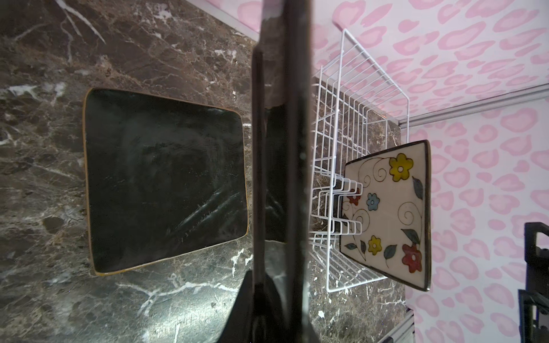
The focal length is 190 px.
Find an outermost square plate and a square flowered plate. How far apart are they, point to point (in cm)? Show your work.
Outermost square plate: at (164, 148), depth ≈ 26.9 cm
Square flowered plate: at (391, 247), depth ≈ 33.6 cm
Difference across the image ≈ 39.3 cm
Depth difference = 33.6 - 26.9 = 6.7 cm
Straight-line distance = sqrt(difference across the image^2 + depth difference^2) = sqrt(39.3^2 + 6.7^2) = 39.9 cm
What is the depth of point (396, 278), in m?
0.31
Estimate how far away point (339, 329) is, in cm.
49.1
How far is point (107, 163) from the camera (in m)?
0.23
